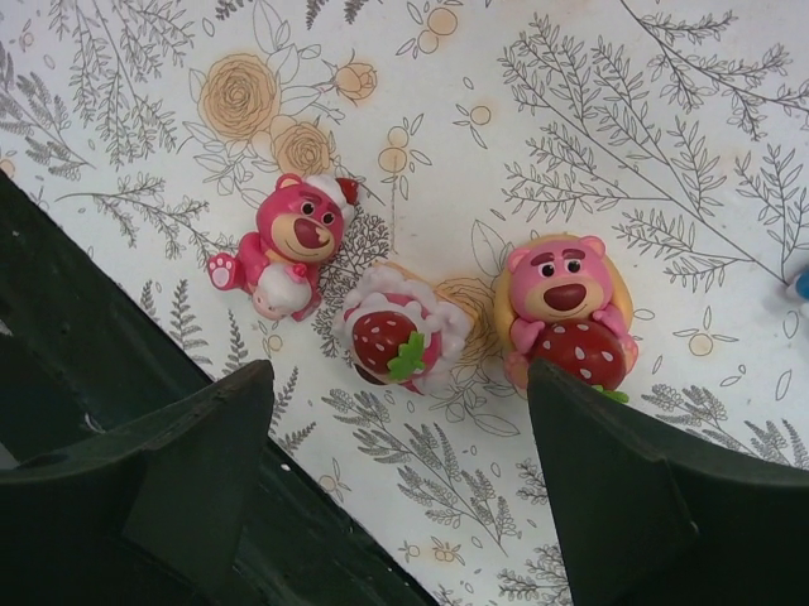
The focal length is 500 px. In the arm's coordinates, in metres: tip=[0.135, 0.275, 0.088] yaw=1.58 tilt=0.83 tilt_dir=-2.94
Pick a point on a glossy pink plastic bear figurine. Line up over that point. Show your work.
Glossy pink plastic bear figurine: at (305, 217)
Going straight down, the gripper lands at: (404, 368)
Gap right in the picture ~ -0.050 m
Gap up in the picture ~ 0.052 m
Picture right, in the arm's axes = (cos(yaw), sin(yaw)) = (cos(1.58), sin(1.58)) = (-0.009, 1.000)
Picture up, in the arm's axes = (-sin(yaw), cos(yaw)) = (-1.000, -0.009)
Move = gap right * picture right + gap up * picture up = -0.050 * (-0.009, 1.000) + 0.052 * (-1.000, -0.009) = (-0.052, -0.050) m
New position = tip + move = (0.135, 0.275) + (-0.052, -0.050) = (0.083, 0.225) m
Distance to move = sqrt((-0.052)**2 + (-0.050)**2) = 0.072 m
Already lined up (within 0.02 m)? 0.072 >= 0.02, so no
